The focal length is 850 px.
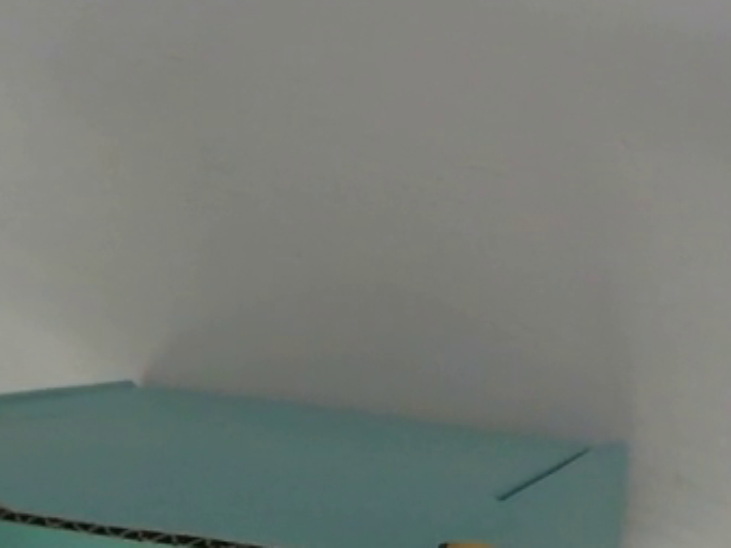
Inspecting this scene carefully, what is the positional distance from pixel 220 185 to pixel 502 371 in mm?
104

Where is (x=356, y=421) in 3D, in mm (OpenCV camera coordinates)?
(-2, 39, 224)

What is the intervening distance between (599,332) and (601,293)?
0.01 m

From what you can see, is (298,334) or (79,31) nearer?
(298,334)

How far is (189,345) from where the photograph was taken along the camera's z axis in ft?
0.87

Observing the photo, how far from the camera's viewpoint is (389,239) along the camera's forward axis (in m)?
0.24

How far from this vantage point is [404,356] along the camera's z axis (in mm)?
239

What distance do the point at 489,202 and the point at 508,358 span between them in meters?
0.04

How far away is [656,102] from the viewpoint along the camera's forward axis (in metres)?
0.22

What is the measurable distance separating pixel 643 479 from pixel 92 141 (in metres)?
0.20

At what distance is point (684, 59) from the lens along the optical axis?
0.711 ft

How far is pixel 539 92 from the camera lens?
230 mm

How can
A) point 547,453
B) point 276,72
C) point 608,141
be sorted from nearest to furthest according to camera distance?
point 547,453 < point 608,141 < point 276,72

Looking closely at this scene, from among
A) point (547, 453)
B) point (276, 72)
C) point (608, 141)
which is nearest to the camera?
point (547, 453)

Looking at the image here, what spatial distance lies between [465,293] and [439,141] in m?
0.04

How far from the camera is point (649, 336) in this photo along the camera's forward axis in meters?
0.21

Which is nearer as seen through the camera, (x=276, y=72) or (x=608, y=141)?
(x=608, y=141)

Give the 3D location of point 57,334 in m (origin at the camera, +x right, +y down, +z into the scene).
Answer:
(-0.100, 0.020, 0.282)

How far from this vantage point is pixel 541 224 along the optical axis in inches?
8.95

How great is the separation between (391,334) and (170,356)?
0.07 meters

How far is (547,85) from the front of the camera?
0.753 ft

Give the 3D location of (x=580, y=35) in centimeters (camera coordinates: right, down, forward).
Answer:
(5.8, -6.5, 22.7)

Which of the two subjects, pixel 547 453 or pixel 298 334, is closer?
pixel 547 453
